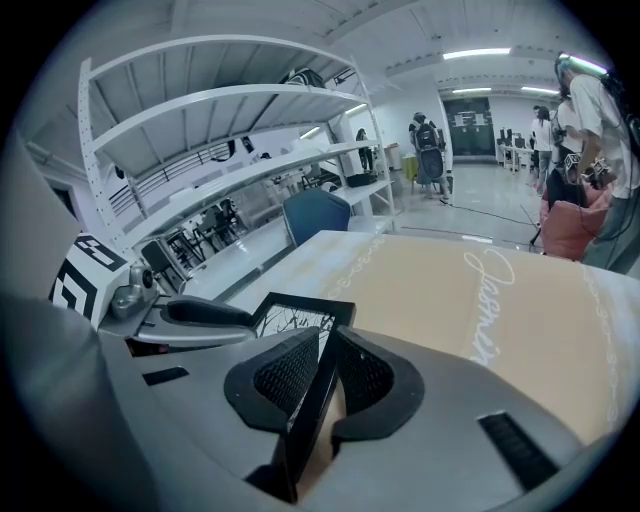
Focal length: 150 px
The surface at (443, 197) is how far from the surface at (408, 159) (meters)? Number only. 0.93
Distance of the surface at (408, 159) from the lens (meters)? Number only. 2.30
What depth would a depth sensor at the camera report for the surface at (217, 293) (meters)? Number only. 0.60
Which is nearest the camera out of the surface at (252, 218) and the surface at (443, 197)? surface at (252, 218)
